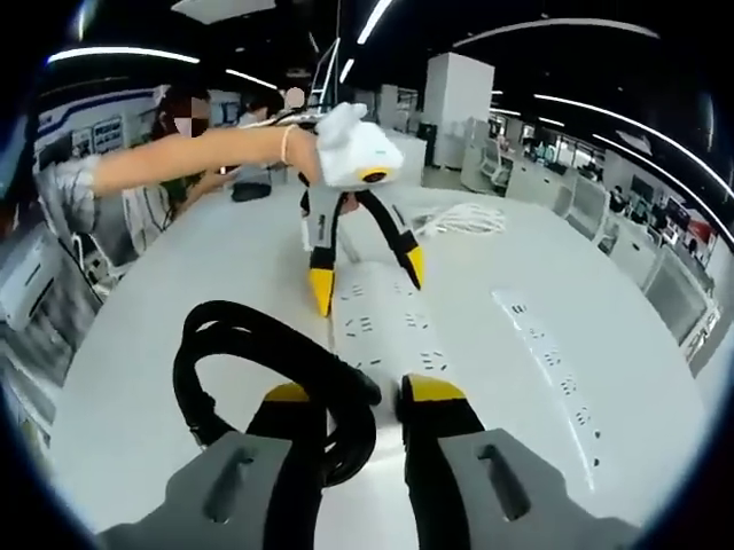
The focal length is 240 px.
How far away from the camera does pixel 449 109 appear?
3.396 meters

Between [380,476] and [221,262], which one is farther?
[221,262]

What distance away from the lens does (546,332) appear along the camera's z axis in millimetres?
238

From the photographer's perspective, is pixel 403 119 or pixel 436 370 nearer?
pixel 436 370

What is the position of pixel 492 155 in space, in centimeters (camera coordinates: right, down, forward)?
(168.8, -159.1, 261.5)

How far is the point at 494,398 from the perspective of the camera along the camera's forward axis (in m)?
0.181

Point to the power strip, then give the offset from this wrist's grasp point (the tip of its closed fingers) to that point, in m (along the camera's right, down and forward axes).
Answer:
(383,332), offset (0.005, -0.005, 0.078)

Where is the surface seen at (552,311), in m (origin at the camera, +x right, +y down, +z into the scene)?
(0.267, 0.052, 0.269)

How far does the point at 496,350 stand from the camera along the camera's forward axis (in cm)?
22.4

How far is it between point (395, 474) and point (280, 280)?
9.84 inches

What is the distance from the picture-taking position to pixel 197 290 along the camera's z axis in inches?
10.16

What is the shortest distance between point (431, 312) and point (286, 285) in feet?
0.577

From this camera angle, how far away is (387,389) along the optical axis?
15.9cm

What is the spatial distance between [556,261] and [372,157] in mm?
438

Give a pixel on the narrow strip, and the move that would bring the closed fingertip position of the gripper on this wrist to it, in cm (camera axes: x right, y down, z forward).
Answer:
[552,366], offset (20.0, 4.8, 7.2)

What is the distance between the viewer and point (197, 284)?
10.49 inches

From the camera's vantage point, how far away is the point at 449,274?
320 mm

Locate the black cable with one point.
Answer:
(229, 366)

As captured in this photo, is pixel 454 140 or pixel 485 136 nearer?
pixel 485 136

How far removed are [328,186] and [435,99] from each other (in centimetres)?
479.7
